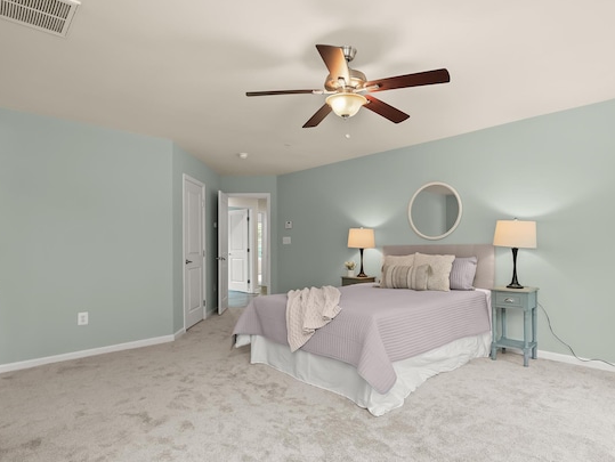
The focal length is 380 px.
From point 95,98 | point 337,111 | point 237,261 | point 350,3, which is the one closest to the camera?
point 350,3

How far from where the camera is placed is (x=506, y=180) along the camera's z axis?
3850 millimetres

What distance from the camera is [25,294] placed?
3446 mm

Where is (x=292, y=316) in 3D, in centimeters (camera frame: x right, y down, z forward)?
(-12, 70, 305)

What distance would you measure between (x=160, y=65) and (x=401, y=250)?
3.30 meters

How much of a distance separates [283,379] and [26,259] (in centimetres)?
259

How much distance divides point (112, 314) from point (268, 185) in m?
3.30

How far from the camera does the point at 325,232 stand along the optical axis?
18.7 feet

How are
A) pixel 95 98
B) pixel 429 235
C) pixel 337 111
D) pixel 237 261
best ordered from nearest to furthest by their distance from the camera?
pixel 337 111 → pixel 95 98 → pixel 429 235 → pixel 237 261

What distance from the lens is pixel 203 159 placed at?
17.4ft

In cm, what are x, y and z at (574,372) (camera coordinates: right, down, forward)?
(224, 119, 312)

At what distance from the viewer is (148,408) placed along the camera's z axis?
97.3 inches

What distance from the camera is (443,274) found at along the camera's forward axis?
379cm

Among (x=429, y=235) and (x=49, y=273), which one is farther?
(x=429, y=235)

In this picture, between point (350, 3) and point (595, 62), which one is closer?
point (350, 3)

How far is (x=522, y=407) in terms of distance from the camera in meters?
2.44

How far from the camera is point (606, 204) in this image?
3231 millimetres

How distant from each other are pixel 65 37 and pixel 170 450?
7.83 feet

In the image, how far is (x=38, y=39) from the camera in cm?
228

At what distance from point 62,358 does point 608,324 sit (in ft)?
16.2

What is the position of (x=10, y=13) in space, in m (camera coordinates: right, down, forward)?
(-1.54, -1.13, 2.01)

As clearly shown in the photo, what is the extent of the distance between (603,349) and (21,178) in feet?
17.6

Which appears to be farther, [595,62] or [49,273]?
[49,273]
